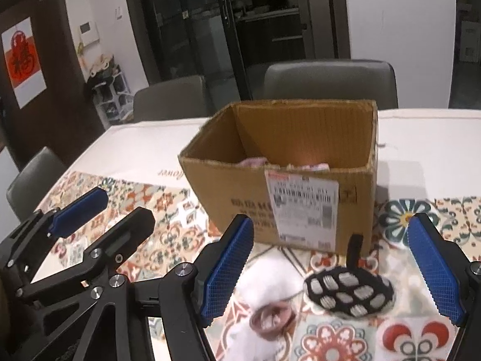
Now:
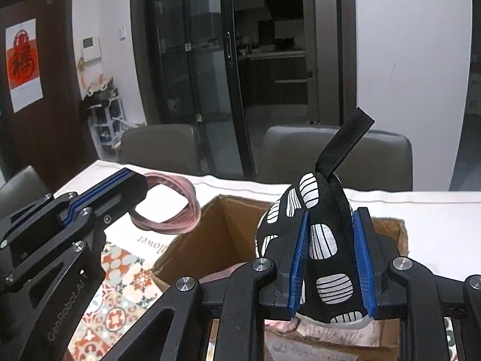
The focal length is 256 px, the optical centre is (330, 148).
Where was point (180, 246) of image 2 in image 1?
[201, 139]
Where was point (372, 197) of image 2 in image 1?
hidden
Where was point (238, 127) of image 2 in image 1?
[240, 83]
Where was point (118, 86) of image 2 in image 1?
[120, 63]
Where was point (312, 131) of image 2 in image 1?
[306, 65]
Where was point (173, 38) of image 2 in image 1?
[168, 10]
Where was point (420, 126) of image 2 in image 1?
[412, 67]
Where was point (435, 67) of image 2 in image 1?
[422, 12]
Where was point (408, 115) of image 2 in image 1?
[400, 57]
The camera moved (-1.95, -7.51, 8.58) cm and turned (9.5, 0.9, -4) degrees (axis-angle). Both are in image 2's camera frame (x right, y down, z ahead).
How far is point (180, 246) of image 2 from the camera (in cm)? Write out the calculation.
Match in image 1: (201, 139)
Lens distortion: too large to triangulate
Estimated depth ≈ 22.5 cm
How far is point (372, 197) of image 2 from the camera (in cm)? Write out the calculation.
Match in image 1: hidden, so can't triangulate
Estimated depth ≈ 52.5 cm
